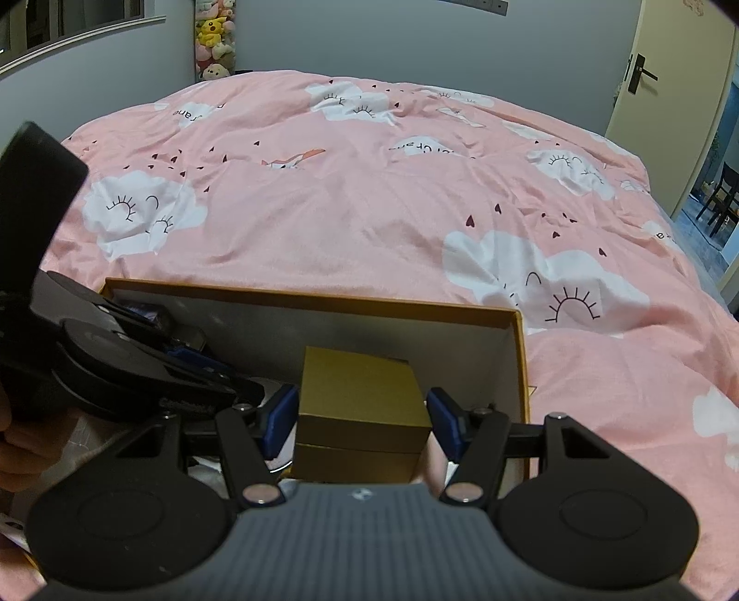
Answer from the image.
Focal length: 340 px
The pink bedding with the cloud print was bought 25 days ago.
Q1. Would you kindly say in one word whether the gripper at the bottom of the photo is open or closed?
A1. Open

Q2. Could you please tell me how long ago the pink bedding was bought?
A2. 25 days ago

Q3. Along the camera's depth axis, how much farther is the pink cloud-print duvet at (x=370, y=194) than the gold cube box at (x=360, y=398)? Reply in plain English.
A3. Roughly 0.239 m farther from the camera.

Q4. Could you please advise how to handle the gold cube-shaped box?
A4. Grip its sides gently without crushing it

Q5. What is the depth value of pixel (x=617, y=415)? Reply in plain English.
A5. I'd say 0.184 m.

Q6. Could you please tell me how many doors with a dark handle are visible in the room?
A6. One door

